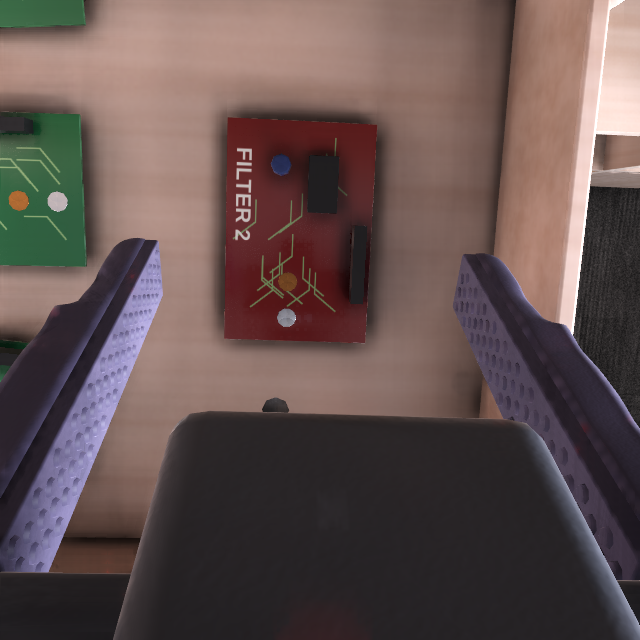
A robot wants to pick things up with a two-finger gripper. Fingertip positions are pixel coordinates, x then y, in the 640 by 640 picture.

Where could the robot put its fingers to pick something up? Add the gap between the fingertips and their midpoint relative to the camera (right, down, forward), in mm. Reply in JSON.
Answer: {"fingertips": [[201, 230], [396, 237]], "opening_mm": 82, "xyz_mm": [-8, -36, 258]}

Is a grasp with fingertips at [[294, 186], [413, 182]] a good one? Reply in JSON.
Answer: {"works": false, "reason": "misses"}

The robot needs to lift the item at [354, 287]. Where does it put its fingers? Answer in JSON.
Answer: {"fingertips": [[324, 262], [388, 263]]}

